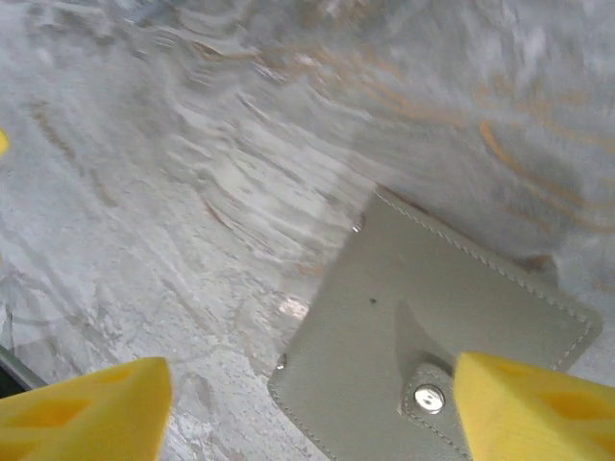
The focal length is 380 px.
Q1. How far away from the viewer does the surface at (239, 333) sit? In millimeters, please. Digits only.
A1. 194

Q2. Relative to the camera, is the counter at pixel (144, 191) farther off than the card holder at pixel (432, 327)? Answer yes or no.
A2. yes

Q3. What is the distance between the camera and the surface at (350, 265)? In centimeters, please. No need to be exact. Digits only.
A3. 15

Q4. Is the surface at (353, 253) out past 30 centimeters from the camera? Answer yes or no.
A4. no

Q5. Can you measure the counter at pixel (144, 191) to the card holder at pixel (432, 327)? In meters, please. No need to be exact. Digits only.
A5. 0.18

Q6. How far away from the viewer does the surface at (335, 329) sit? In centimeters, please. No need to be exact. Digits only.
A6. 15

